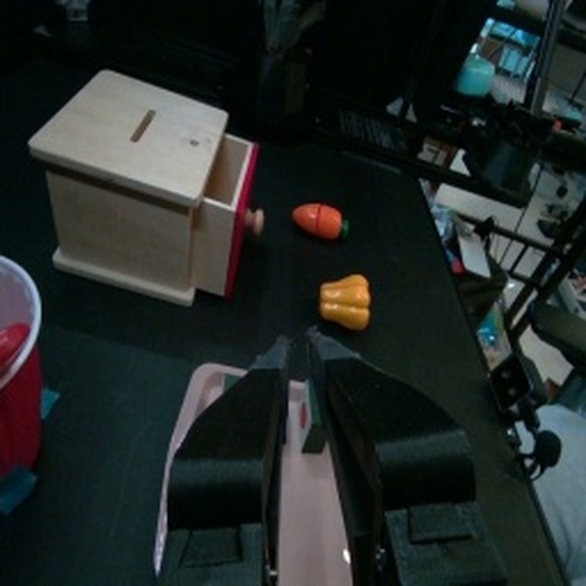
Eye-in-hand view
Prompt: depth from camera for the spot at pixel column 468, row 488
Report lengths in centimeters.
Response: 7.1 cm.

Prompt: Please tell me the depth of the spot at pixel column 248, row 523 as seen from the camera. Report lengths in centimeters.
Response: 6.9 cm.

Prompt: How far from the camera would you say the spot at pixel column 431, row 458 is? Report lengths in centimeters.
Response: 7.2 cm.

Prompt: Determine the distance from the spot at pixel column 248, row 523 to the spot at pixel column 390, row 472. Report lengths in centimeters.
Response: 2.9 cm.

